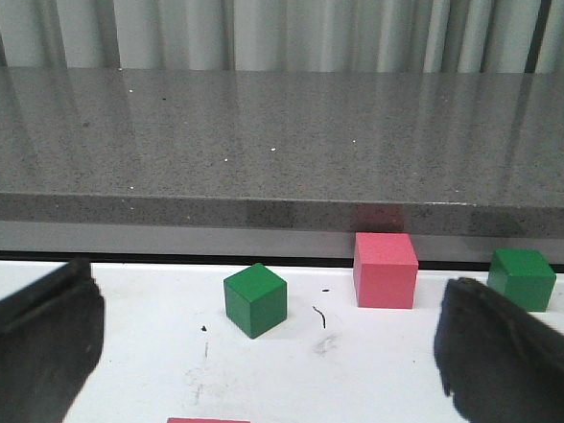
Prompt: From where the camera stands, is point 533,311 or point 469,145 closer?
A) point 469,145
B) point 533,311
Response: B)

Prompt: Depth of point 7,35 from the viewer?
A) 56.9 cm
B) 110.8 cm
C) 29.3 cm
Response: B)

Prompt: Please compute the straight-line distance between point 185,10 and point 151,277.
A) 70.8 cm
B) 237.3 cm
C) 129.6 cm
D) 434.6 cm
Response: A)

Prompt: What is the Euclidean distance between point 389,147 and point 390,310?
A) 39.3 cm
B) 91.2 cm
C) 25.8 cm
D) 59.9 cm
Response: C)

